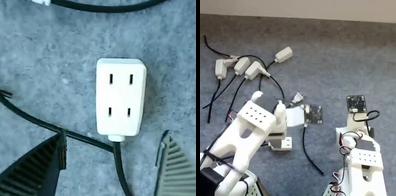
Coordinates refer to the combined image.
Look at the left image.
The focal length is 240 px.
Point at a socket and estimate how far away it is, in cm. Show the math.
Position in the image: (121, 98)
Opposite edges: (96, 99), (144, 99)
Size in pixels = 144 - 96 = 48 px
Real size: about 3.0 cm
Depth = focal length * real size / size in pixels = 240 * 3.0 / 48 = 15.0 cm
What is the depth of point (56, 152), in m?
0.116
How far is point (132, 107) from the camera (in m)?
0.153
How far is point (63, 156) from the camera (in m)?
0.122
